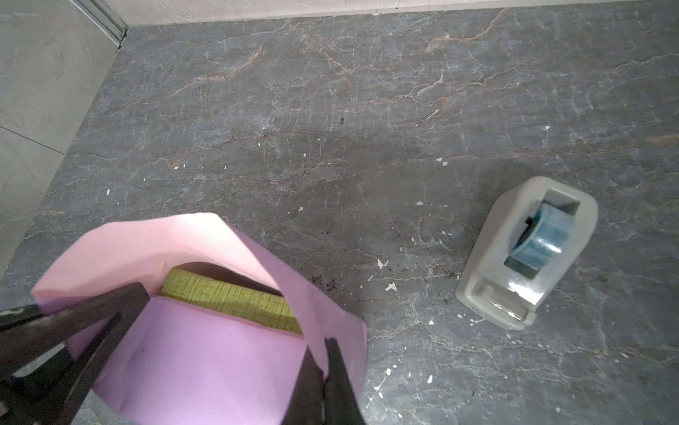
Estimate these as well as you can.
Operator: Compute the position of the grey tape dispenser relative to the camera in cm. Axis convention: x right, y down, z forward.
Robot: [16.2, 0.7, 17.7]
